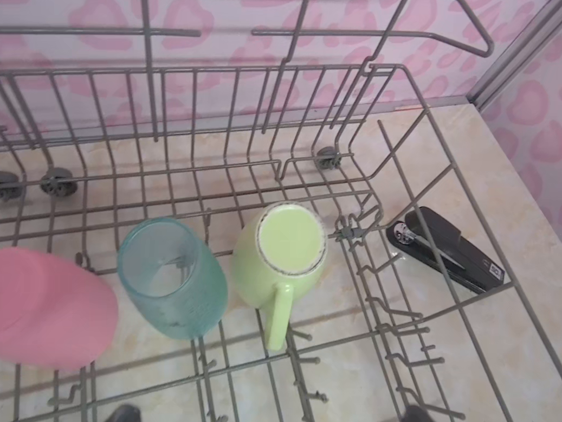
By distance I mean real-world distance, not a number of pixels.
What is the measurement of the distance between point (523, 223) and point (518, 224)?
0.01 metres

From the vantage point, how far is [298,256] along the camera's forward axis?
280 millimetres

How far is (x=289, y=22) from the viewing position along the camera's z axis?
17.71 inches

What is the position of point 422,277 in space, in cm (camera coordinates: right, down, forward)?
(18.4, 8.2, 48.2)

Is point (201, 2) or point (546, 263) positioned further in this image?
point (546, 263)

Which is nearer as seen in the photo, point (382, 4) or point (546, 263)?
point (382, 4)

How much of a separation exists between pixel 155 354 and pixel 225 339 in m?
0.07

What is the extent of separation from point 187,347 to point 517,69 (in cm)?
67.8

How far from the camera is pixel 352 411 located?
378 mm

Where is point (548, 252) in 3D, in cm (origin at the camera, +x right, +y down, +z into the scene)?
(40.0, 5.9, 56.1)

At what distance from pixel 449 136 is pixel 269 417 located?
1.647 feet

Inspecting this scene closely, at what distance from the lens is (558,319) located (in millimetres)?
509

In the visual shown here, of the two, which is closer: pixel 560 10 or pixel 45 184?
pixel 45 184

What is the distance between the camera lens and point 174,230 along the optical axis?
25.8 cm

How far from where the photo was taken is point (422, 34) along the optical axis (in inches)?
13.88

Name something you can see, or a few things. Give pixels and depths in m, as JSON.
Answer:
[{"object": "pink cup", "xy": [35, 307], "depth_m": 0.227}]

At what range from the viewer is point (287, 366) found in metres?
0.38

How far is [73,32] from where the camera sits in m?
0.34
